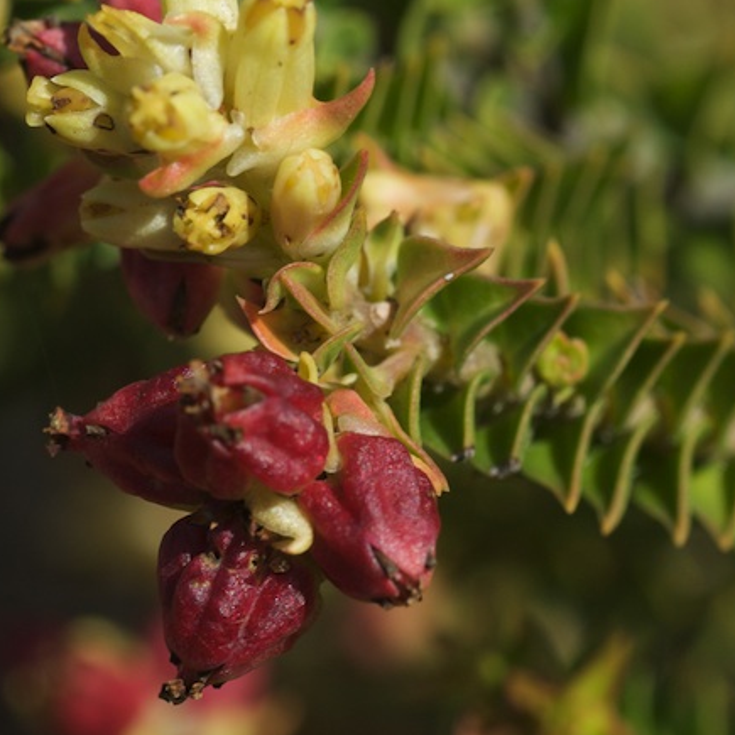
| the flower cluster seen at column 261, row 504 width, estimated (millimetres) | 15 |
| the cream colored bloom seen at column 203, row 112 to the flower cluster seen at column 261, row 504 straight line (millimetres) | 15 |
